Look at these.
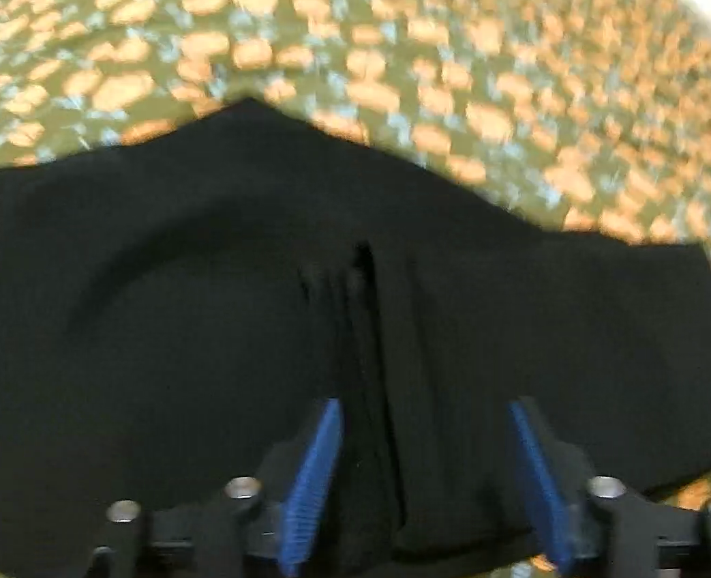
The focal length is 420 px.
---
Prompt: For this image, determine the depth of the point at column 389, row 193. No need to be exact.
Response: It's roughly 22 cm from the lens.

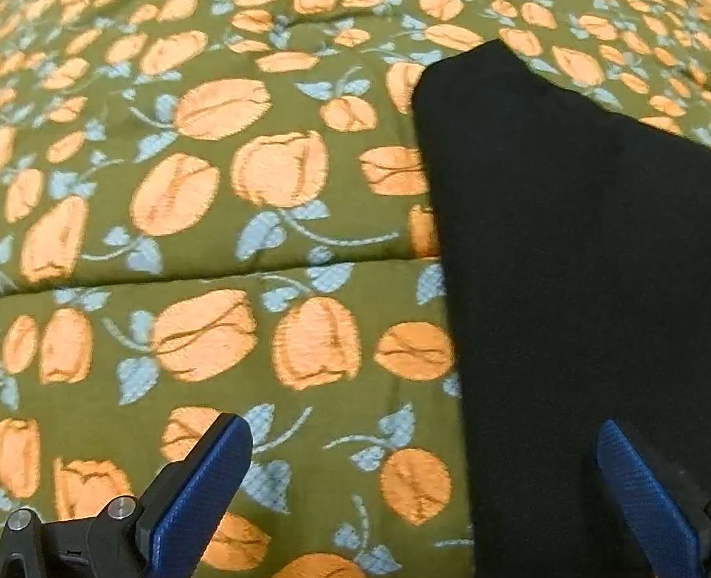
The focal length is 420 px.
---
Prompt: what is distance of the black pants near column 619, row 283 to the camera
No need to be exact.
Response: Looks like 15 cm.

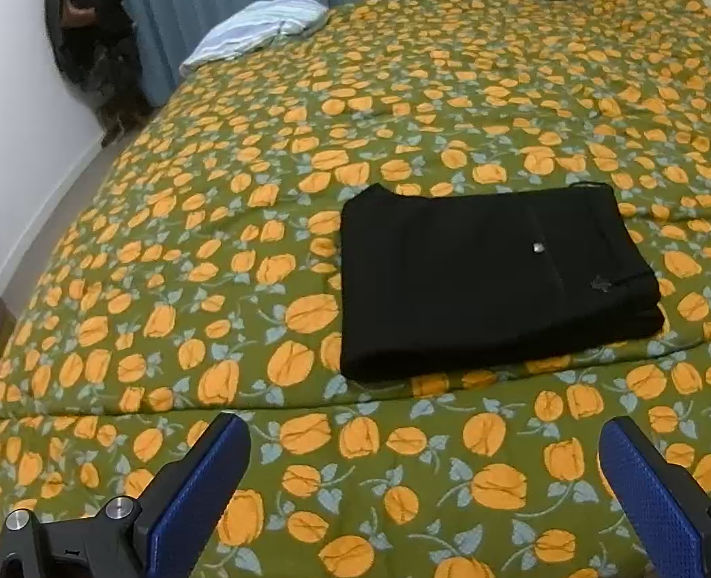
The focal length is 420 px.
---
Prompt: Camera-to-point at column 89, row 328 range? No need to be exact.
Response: 49 cm from the camera.

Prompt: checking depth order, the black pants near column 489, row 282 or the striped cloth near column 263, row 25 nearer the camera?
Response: I'd say the black pants.

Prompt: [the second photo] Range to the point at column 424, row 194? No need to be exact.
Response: About 20 cm.

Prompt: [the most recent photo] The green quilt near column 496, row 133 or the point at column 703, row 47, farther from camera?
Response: It would be the point at column 703, row 47.

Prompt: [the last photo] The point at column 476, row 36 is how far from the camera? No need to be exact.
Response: Around 100 cm.

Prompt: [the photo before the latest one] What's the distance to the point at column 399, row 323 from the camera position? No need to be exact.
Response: The depth is 17 cm.

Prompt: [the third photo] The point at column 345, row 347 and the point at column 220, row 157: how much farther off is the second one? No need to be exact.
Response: The gap is 34 cm.

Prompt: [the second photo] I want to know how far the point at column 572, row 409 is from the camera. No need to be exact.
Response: Maybe 13 cm.

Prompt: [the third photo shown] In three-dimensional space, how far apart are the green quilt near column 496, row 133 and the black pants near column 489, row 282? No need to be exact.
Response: The distance is about 35 cm.

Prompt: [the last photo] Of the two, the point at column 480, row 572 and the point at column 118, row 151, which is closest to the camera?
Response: The nearer one is the point at column 480, row 572.

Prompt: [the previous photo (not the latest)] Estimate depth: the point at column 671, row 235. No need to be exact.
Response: It's roughly 15 cm from the lens.

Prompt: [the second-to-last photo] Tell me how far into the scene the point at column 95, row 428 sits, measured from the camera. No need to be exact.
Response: Roughly 14 cm from the viewpoint.

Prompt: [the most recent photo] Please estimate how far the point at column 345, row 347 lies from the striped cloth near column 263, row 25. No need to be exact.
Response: It comes to 128 cm.

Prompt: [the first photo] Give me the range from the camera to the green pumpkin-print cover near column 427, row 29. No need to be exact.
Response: 39 cm from the camera.

